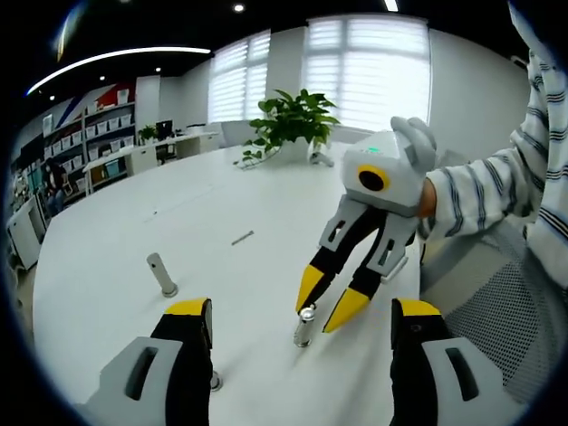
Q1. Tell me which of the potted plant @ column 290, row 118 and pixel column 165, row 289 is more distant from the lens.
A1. The potted plant @ column 290, row 118

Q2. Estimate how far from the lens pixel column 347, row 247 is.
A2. 18.1 centimetres

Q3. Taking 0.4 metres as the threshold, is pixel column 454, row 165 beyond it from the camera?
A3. Yes

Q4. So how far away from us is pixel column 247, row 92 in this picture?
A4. 289.3 centimetres

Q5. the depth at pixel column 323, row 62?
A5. 199.2 centimetres

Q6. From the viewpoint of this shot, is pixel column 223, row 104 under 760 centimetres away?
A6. Yes

